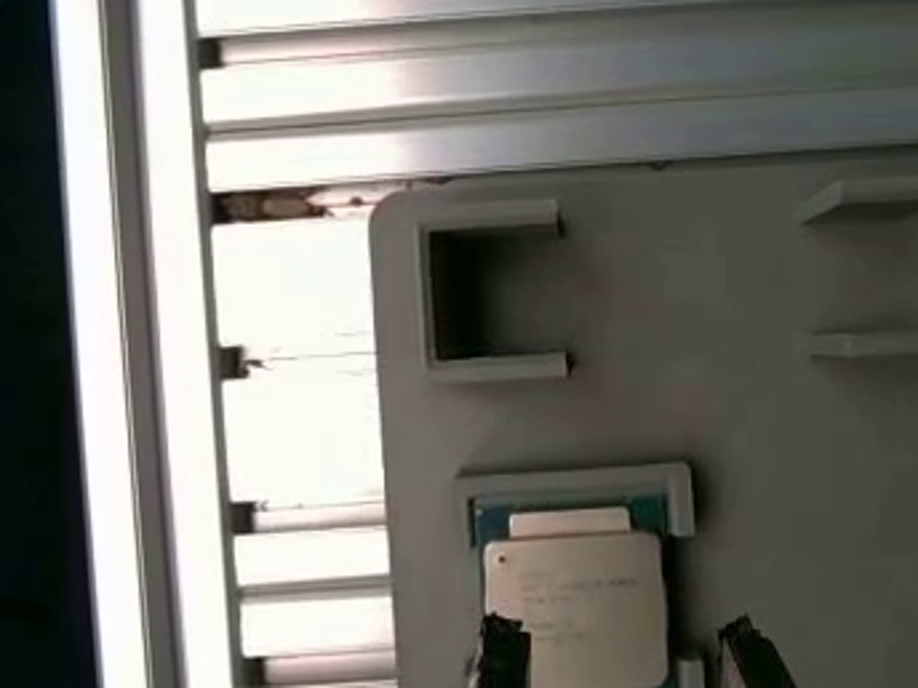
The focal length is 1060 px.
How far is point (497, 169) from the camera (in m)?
0.271
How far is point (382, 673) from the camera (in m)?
0.272
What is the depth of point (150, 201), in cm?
27.1
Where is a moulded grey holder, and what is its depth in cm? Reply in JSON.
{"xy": [916, 230], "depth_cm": 26.0}
